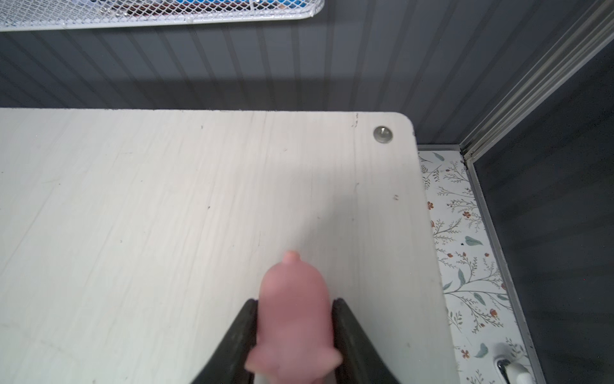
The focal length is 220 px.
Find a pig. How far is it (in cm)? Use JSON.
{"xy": [284, 343], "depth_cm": 7.1}
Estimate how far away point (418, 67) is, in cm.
38.6
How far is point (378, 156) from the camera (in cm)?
13.6
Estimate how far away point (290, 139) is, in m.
0.147
